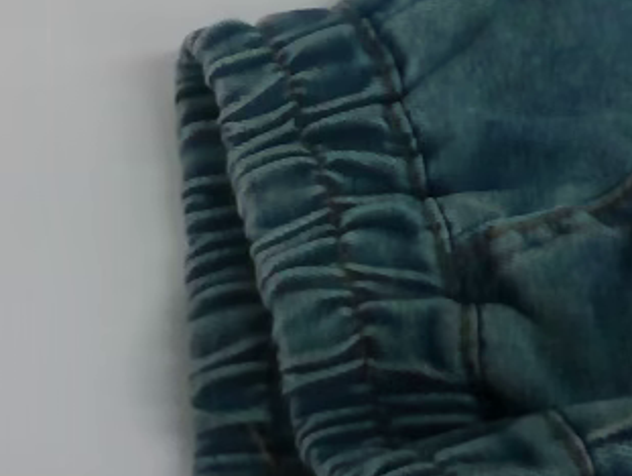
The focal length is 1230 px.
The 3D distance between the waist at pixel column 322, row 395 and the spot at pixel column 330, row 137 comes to 0.059 metres.
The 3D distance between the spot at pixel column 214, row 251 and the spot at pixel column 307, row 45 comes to 0.051 metres.
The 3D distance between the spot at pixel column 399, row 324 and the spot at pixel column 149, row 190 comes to 0.066 metres.
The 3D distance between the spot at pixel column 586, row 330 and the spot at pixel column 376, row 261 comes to 0.045 metres.
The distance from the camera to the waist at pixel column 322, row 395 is 0.241 metres.
